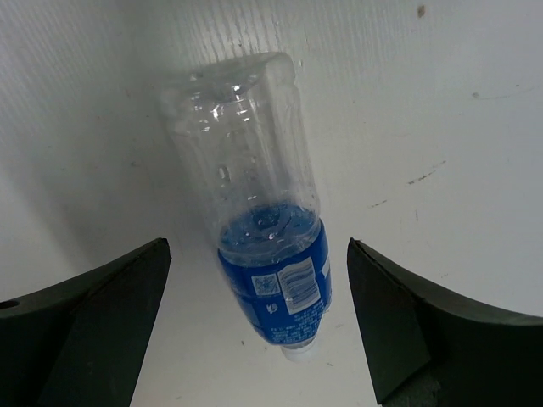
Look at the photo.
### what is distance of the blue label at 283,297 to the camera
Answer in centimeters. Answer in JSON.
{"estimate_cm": 18.3}

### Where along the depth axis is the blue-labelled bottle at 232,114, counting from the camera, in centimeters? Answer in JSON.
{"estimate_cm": 19.7}

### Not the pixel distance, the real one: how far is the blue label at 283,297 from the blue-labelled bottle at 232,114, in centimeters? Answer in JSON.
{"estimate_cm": 10.9}

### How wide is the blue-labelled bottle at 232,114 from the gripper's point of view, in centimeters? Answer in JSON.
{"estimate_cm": 7.8}

